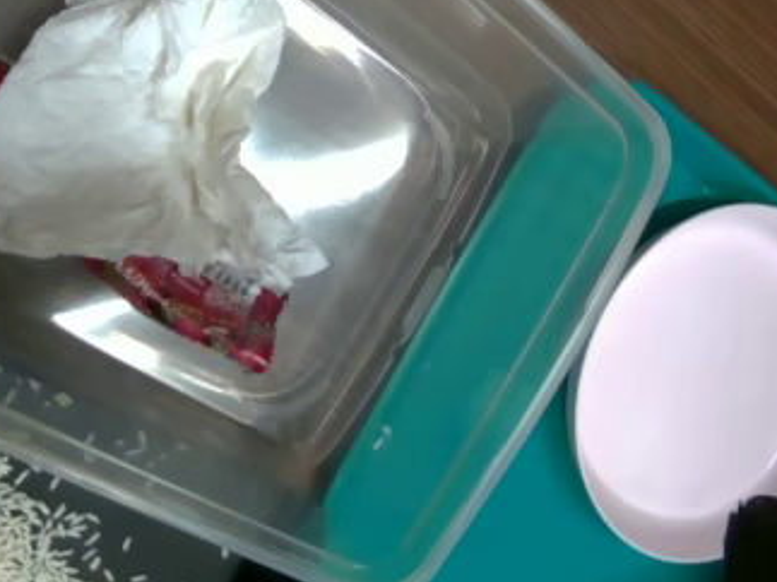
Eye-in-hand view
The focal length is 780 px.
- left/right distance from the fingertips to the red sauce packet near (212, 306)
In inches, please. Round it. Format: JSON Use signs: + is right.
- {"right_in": -2}
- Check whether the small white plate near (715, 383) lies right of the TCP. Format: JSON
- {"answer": true}
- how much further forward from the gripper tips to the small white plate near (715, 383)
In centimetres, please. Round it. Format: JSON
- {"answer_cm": 27}
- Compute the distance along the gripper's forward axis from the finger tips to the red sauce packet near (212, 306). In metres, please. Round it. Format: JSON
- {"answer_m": 0.17}
